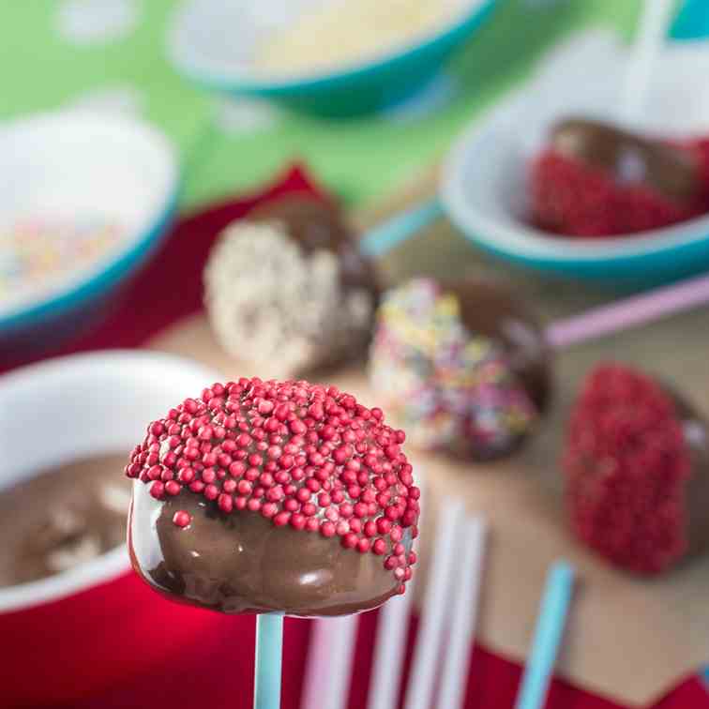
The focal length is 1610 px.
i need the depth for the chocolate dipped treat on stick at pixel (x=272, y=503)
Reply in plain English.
The chocolate dipped treat on stick at pixel (x=272, y=503) sits 219 mm from the camera.
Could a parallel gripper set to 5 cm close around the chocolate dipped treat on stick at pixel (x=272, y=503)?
yes
